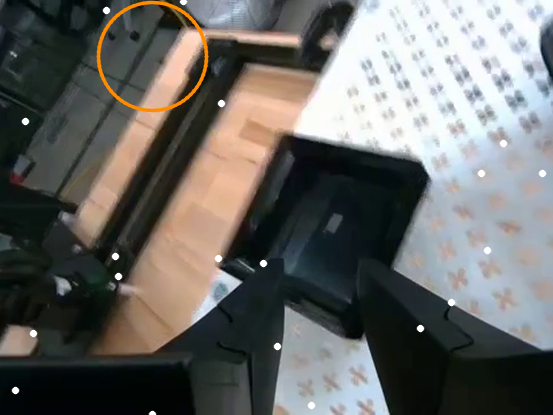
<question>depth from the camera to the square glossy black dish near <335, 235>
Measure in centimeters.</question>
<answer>13.6</answer>
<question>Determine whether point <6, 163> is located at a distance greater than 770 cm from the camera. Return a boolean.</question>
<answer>False</answer>
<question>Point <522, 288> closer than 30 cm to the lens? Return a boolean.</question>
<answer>True</answer>
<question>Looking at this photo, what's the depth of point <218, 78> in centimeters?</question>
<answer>46.6</answer>
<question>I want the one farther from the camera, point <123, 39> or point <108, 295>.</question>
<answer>point <123, 39></answer>
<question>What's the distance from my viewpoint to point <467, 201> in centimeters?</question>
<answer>13.4</answer>
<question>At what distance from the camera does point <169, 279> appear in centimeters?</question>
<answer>41.3</answer>
